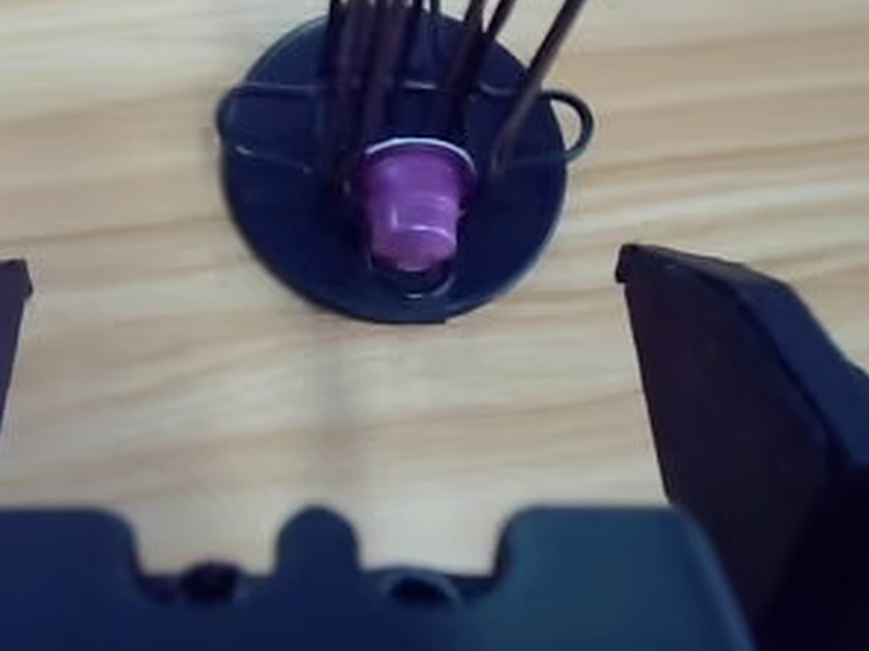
The purple capsule width? I need it in inches. Roughly is fine. 1 inch
Can you tell how far the purple capsule is from the camera? I need it in inches. Roughly is fine. 9 inches
